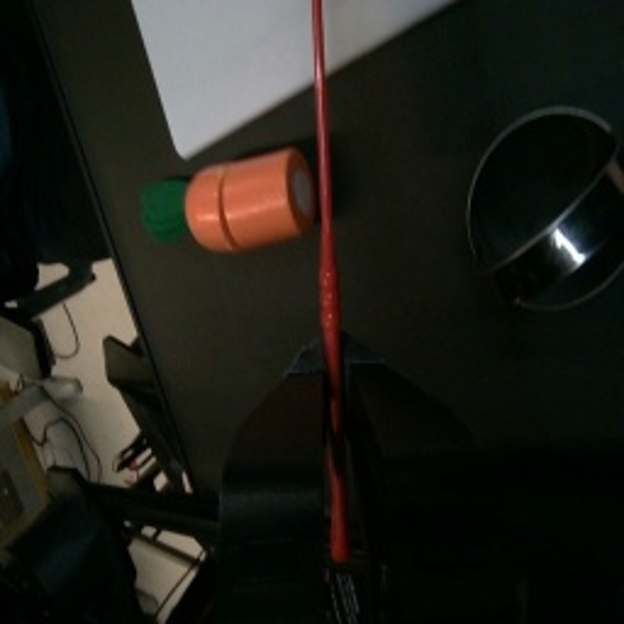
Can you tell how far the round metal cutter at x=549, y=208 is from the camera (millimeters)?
158 millimeters

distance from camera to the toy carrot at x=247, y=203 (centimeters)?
19.3 centimeters

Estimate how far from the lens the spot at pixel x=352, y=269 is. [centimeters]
21.4 centimeters

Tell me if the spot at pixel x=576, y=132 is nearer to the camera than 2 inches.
no

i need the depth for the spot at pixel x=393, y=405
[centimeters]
9.1 centimeters

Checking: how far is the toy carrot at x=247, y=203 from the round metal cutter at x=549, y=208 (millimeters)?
137 millimeters

